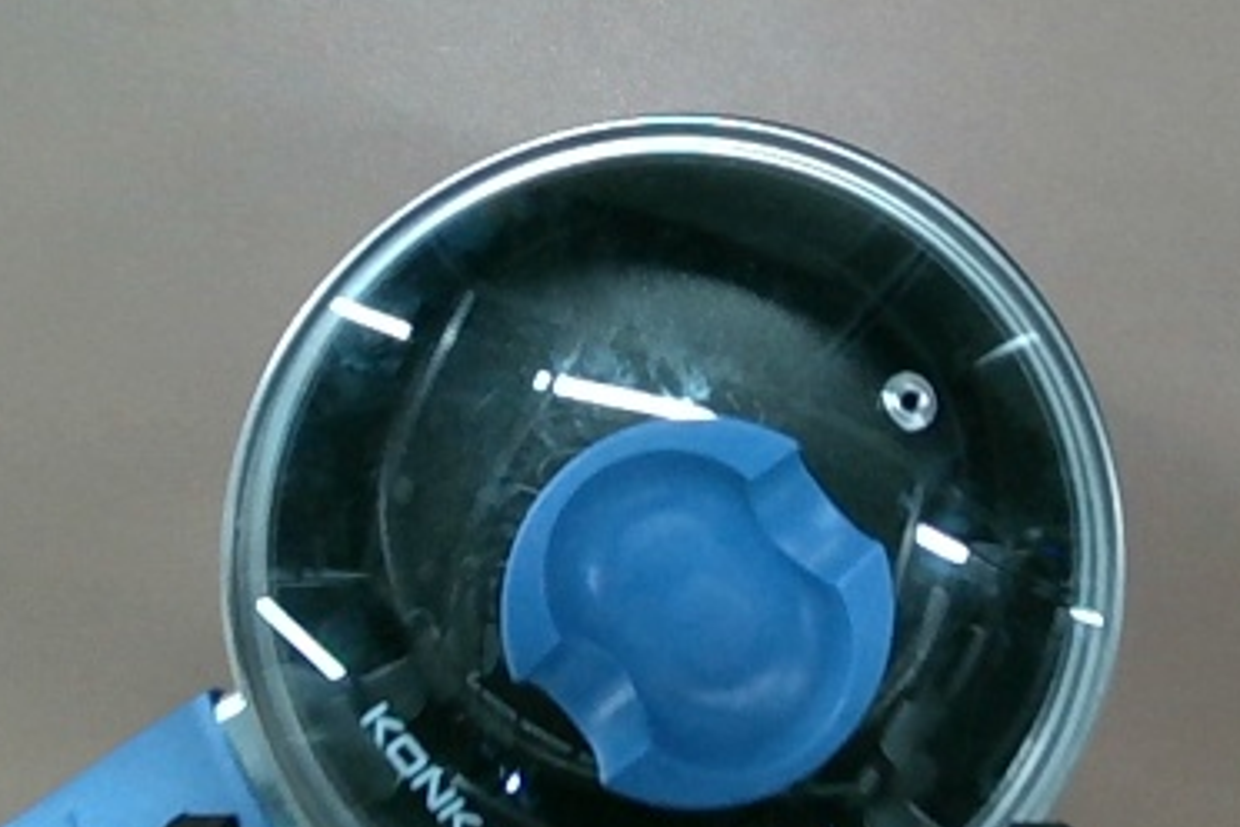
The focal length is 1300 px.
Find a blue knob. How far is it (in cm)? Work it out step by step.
Pixel: (695, 611)
Edge pixels: (569, 461), (826, 758)
Size in pixels = √((826 - 569)² + (758 - 461)²) = 393 px
Physical size ≈ 6.1 cm
Distance from the camera = focal length · physical size / size in pixels = 1300 · 6.1 / 393 = 20.2 cm
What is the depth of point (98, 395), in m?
0.320
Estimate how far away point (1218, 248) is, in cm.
33.9
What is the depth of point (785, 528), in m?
0.204
